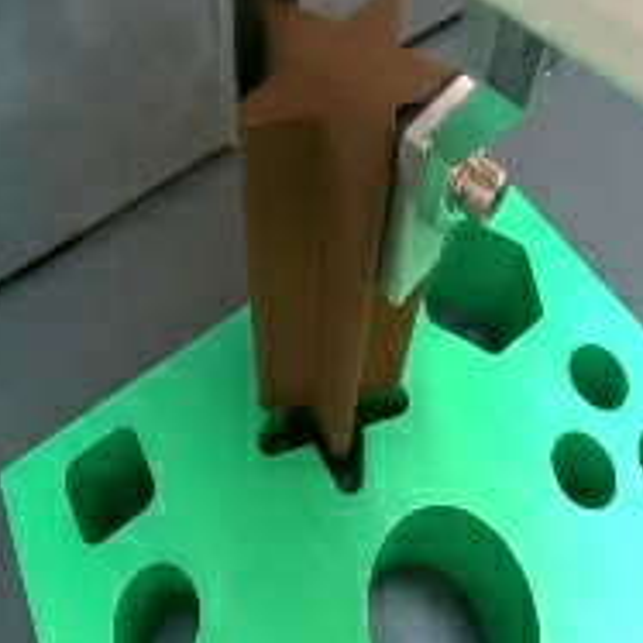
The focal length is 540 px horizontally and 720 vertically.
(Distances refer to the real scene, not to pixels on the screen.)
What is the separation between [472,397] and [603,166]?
7.71 inches

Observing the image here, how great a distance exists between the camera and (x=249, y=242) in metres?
0.141

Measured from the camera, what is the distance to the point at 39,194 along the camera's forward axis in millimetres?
271

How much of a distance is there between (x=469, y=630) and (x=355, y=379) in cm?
9.9

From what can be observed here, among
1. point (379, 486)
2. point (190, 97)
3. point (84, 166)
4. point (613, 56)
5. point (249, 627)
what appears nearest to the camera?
point (613, 56)

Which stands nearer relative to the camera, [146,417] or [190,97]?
[146,417]

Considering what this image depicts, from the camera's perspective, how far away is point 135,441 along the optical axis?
194mm

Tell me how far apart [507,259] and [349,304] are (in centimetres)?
12.6

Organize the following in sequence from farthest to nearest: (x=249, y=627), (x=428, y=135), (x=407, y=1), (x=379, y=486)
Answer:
(x=407, y=1), (x=379, y=486), (x=249, y=627), (x=428, y=135)

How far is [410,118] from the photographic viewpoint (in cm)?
11.8

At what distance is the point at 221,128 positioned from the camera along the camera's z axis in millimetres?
313

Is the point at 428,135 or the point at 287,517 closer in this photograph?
the point at 428,135

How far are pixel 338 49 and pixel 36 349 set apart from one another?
0.197m

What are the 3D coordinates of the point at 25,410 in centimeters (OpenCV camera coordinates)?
(-13.6, 3.1, 24.1)

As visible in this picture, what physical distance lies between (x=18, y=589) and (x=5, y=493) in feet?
0.163

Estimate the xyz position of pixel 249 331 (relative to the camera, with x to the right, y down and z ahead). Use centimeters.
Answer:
(-2.8, 0.3, 20.8)

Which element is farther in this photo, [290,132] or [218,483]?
[218,483]

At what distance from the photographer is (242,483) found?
0.181m

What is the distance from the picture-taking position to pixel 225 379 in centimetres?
19.8

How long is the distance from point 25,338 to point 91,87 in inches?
4.10

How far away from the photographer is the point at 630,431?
197 mm

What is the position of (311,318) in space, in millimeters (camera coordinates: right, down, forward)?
(-3, -1, 161)

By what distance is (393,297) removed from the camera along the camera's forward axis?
0.136 metres
